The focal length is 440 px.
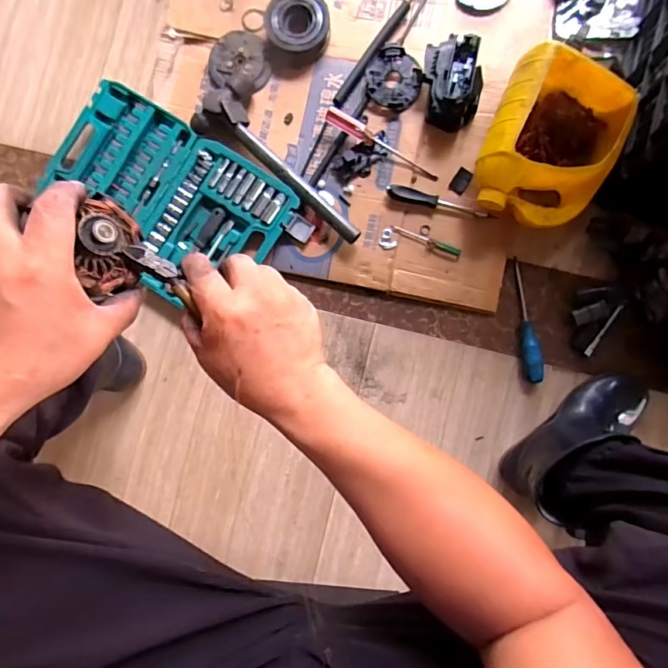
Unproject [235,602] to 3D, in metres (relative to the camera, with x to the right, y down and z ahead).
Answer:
(-0.083, 0.226, 0.374)

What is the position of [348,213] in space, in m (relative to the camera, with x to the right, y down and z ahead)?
(0.023, -0.193, 0.709)

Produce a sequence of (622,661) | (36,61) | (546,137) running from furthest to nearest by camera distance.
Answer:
(36,61)
(546,137)
(622,661)

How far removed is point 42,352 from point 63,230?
0.073 m

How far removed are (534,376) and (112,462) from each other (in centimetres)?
67.7

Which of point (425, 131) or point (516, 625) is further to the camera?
point (425, 131)

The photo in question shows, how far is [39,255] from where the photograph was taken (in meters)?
0.249

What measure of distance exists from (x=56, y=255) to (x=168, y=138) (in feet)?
1.789

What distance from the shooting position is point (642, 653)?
30.3cm

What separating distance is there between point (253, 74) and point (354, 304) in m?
0.407

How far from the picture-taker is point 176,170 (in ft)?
2.333

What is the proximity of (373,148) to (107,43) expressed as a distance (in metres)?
0.514

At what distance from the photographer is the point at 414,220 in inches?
27.58

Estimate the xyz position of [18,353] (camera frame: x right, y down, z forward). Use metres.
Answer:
(-0.174, 0.011, 0.245)

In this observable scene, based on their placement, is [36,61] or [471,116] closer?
[471,116]

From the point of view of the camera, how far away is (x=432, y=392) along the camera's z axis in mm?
705

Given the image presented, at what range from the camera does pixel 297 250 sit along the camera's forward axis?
71.5 centimetres

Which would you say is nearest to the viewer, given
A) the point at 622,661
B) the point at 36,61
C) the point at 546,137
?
the point at 622,661

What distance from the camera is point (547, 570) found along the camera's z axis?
0.951 feet

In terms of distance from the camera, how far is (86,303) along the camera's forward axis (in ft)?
0.915

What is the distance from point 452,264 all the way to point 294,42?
43.0 cm

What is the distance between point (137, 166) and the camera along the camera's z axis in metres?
0.723

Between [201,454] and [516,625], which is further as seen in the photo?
[201,454]
